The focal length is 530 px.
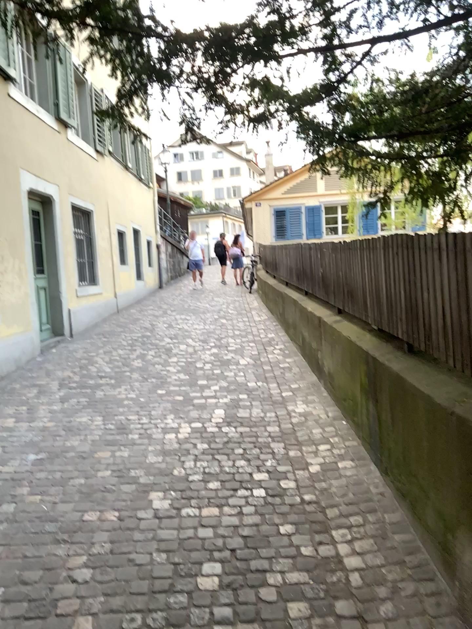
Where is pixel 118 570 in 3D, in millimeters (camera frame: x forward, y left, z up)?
(2365, 535, -1159)

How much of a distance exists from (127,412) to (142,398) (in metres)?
0.42

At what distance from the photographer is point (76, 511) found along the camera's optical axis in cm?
288

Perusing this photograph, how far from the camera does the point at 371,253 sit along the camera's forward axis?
3324 mm

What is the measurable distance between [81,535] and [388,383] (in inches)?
69.6

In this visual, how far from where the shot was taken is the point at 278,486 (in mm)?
3123

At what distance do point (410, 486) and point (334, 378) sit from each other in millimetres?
1936

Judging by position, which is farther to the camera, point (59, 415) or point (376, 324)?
point (59, 415)

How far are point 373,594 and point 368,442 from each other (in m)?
1.32

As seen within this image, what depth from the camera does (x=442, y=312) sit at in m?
2.30

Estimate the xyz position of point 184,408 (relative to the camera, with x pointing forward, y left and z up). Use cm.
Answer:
(460, 46, -83)

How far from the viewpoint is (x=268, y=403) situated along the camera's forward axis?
15.2 ft

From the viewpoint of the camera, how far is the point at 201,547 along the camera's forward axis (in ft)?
8.25

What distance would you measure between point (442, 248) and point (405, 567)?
4.58 feet

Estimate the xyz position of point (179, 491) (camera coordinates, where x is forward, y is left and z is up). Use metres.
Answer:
(3.10, 0.34, -1.05)

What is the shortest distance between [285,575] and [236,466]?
1135 millimetres

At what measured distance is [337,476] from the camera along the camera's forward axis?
3182mm

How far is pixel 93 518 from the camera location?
2.80 meters

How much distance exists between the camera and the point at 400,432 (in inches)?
104
